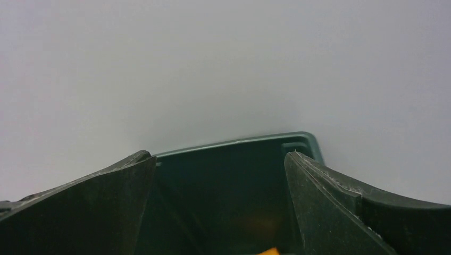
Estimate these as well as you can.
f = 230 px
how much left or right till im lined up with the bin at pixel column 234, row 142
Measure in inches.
0.8 inches right
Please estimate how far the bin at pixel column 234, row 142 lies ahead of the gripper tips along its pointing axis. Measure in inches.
~5.7 inches
